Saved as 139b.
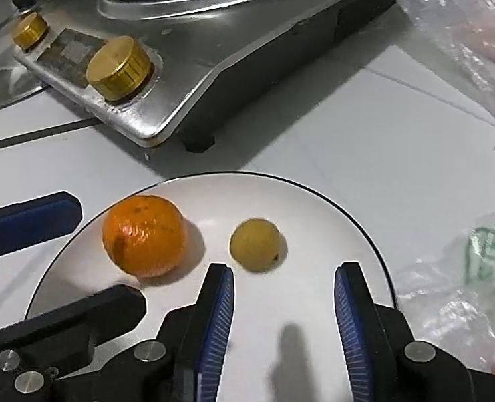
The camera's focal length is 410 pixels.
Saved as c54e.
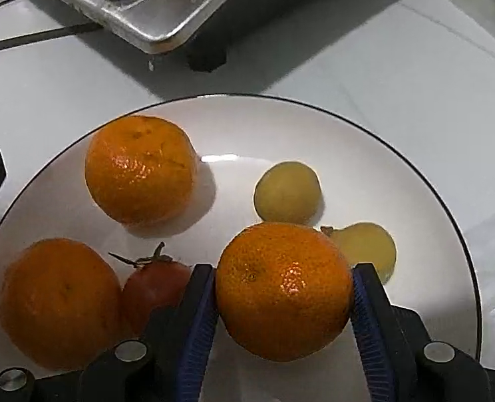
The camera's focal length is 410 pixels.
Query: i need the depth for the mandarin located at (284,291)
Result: 10.2 centimetres.
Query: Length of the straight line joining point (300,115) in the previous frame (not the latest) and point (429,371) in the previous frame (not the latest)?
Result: 25.7 centimetres.
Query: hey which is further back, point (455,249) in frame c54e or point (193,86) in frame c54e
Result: Point (193,86) in frame c54e.
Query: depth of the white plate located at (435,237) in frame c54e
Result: 13.1 centimetres.
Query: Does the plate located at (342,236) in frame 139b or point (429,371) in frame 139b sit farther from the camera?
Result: The plate located at (342,236) in frame 139b.
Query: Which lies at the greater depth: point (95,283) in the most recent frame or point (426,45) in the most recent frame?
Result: Point (426,45) in the most recent frame.
